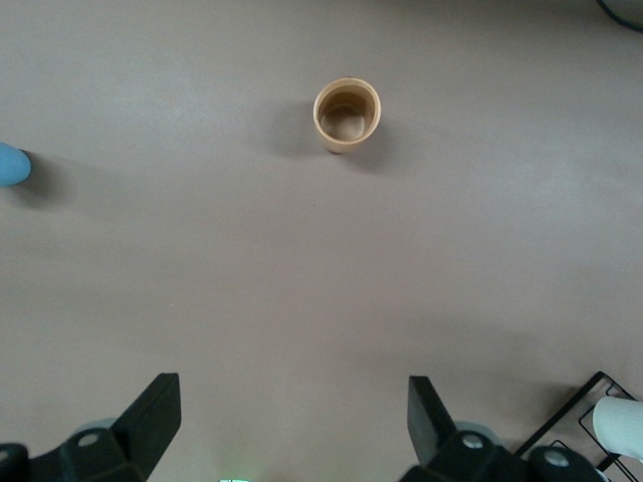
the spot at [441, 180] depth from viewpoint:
61.1 cm.
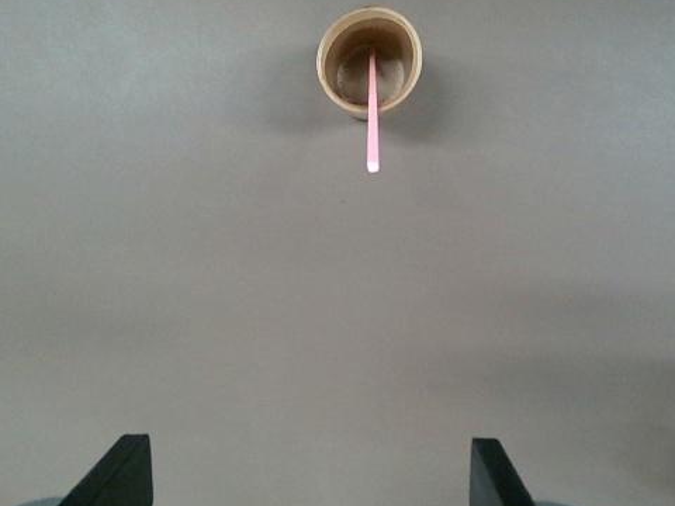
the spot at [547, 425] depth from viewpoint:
60.7 cm.
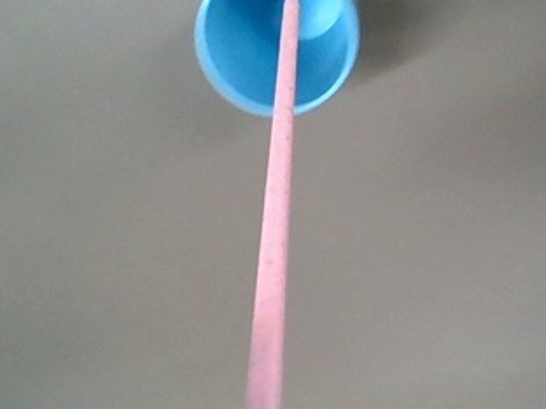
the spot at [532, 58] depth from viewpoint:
41.8 cm.
